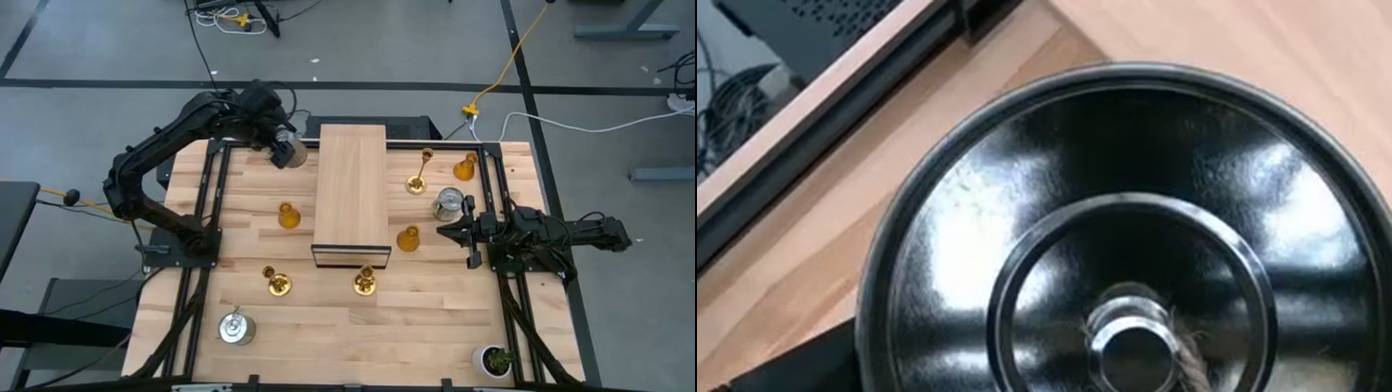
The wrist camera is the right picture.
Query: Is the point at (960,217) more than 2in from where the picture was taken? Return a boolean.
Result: true
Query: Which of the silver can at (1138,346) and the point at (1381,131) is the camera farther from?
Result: point at (1381,131)
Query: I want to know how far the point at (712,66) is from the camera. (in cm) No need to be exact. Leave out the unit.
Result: 128
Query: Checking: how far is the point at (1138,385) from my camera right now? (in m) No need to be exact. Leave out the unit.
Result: 0.07
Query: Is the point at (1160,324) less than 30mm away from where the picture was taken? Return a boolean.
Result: false
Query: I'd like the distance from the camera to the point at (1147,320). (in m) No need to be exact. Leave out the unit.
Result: 0.07
